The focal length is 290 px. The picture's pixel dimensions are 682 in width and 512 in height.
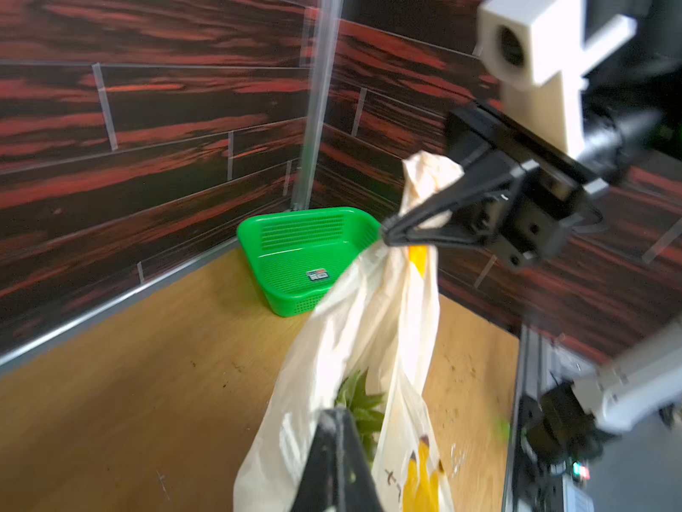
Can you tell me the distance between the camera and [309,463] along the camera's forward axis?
0.227ft

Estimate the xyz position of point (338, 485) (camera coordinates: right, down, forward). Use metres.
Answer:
(-0.001, 0.048, 0.064)

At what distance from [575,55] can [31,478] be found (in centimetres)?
61.4

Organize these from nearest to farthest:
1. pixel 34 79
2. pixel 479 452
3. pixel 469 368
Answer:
pixel 34 79, pixel 479 452, pixel 469 368

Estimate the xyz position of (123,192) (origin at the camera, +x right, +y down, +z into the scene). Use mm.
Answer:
(-367, -100, 467)

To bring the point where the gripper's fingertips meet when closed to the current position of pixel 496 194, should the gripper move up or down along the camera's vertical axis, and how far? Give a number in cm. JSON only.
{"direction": "up", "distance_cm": 8.6}

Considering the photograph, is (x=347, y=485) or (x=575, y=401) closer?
(x=347, y=485)

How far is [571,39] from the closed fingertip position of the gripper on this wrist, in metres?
0.17

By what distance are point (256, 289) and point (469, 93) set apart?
1.981ft

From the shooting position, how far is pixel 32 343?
445 mm

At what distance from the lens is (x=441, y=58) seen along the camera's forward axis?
2.042 feet

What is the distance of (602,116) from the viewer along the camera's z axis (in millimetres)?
182

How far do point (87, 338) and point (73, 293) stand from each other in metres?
0.08

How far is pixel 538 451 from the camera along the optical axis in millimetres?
484

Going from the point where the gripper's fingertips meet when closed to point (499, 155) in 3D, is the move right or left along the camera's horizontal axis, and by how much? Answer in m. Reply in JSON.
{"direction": "right", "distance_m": 0.097}

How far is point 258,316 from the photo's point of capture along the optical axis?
1.915 feet

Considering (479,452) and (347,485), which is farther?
(479,452)

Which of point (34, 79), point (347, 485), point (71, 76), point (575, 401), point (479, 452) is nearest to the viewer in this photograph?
point (347, 485)

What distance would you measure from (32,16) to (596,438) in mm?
853

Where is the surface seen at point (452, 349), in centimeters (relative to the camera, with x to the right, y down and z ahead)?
(24.6, 19.5, 64.7)

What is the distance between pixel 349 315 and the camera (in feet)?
0.61

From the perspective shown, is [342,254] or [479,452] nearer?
[479,452]

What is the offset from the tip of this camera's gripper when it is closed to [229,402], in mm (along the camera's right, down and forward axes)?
(-176, 168, 352)

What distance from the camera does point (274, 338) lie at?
21.83 inches

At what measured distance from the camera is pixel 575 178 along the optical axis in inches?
6.43

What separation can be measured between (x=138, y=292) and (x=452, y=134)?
631mm

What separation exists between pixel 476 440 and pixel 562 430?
0.424 feet
